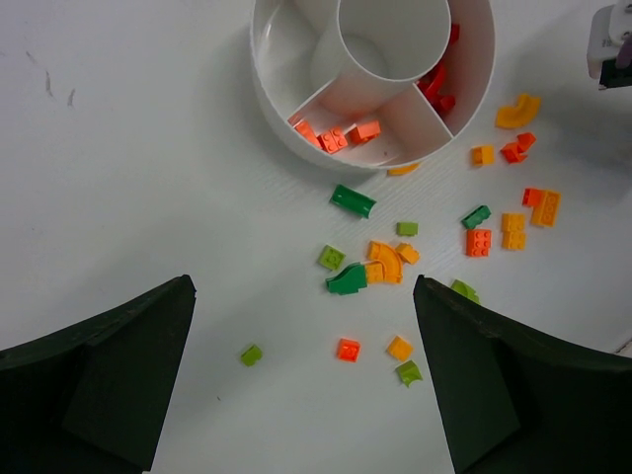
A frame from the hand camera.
Swinging the camera to the right, is the curved orange lego seen at 512,118 lost from view earlier or later than the middle of the current shot? -> Later.
In a NumPy image array indexed as img[row, col] with row 0 at the top, is the row index of the small orange lego brick seen at 479,237 smaller than that of the curved orange lego seen at 512,118? -> No.
Would a sideways shift to the camera's left take the gripper away from or toward the curved orange lego seen at 512,118? -> Away from.
Which way should I slide the crop box to centre the small orange lego brick seen at 479,237, left or right? -> Right.
